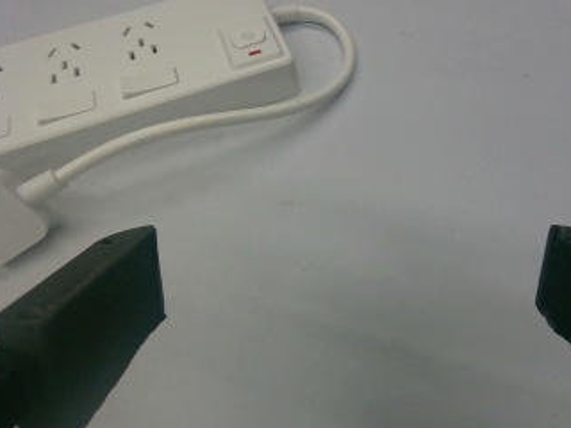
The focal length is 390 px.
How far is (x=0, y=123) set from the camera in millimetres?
210

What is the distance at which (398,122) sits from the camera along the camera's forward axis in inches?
8.19

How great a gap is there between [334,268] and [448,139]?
0.307 ft

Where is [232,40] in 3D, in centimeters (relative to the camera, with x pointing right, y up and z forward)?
(-2.9, 9.7, 21.9)

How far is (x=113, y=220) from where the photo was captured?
20.1 cm

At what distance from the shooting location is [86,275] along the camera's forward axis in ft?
0.235

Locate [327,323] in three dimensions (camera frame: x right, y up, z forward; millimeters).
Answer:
(18, -46, 161)

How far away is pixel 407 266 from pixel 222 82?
0.435ft

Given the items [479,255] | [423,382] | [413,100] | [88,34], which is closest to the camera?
[423,382]

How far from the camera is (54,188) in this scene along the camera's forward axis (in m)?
0.186

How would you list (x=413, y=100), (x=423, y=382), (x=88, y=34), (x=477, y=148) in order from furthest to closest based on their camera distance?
1. (x=88, y=34)
2. (x=413, y=100)
3. (x=477, y=148)
4. (x=423, y=382)

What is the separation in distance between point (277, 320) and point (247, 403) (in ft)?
0.111

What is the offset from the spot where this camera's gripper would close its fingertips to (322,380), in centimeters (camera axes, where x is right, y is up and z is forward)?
(-0.2, -5.9, 3.9)

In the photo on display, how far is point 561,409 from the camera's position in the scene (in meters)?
0.134

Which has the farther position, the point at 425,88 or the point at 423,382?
the point at 425,88

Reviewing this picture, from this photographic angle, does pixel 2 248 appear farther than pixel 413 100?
No

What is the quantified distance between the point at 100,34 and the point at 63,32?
0.026 meters

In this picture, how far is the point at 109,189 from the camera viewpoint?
21.0 centimetres

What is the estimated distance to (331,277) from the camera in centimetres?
17.1

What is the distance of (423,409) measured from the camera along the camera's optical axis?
14.1cm

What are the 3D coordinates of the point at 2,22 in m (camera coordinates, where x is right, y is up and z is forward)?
(-0.207, 0.141, 0.299)

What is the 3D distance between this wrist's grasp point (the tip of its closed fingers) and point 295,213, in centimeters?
7.8

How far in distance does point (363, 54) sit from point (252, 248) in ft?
0.468

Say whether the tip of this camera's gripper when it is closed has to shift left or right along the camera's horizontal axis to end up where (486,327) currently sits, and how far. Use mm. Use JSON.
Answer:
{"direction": "right", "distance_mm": 65}

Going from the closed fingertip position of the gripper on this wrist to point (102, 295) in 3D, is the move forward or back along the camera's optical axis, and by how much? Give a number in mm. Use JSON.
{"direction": "back", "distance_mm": 39}

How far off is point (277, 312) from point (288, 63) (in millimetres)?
131

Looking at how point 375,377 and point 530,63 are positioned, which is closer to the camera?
point 375,377
